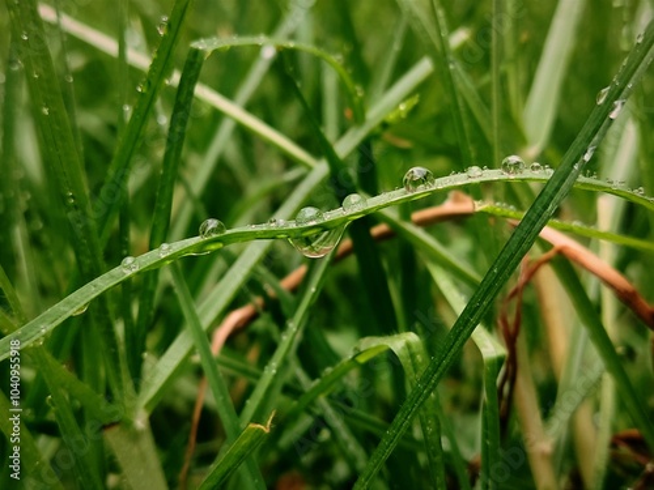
The depth of the dark green grass blade seen at (162, 207) is 5.3 inches.
The spot at (39, 42) sits 4.8 inches from the camera.
From where the picture was taken, the blade of grass with droplets seen at (259, 248) is about 5.7 inches away.
Given the spot at (54, 103) and the spot at (472, 383), the farther one from the lens is the spot at (472, 383).
The camera sees the reflective water bead seen at (318, 242) at a depth of 4.8 inches.
Looking through the camera, the spot at (76, 177) is about 5.0 inches away.
distance from the reflective water bead seen at (318, 242) to the dark green grass blade seen at (162, 207) is roughly 0.9 inches
